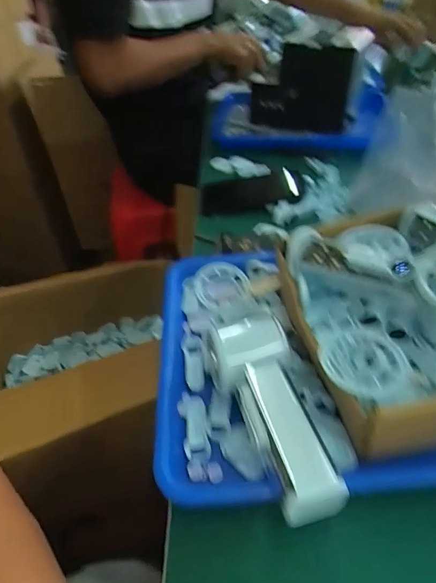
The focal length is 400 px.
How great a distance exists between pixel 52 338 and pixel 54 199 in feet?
2.30

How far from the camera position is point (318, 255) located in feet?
1.05

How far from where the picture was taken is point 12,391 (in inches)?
24.64

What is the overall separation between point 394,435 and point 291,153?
50.1cm

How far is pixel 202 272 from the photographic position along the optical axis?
431mm

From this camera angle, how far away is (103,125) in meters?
1.03

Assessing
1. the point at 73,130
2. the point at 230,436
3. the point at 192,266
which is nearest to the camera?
the point at 230,436

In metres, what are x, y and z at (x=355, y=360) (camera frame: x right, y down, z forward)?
(0.097, 0.049, 0.279)

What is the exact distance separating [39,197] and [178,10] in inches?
31.26

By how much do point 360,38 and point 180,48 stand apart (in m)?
0.32

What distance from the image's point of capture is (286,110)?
69.9 cm

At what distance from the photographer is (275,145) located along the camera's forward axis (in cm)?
65.4

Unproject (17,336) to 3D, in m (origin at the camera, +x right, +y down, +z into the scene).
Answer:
(-0.394, 0.088, 0.786)

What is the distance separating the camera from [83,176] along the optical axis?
1247mm

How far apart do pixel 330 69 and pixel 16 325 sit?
0.72 m

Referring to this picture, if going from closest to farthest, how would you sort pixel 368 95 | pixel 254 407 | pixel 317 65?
pixel 254 407, pixel 317 65, pixel 368 95

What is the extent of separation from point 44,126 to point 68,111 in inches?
5.25

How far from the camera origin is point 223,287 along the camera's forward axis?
423mm

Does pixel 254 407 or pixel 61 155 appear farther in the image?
pixel 61 155

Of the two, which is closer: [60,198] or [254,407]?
[254,407]

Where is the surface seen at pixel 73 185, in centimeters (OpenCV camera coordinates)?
(-47.3, -34.5, 129.0)

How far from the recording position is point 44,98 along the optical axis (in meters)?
1.06

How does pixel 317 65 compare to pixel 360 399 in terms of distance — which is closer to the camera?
pixel 360 399
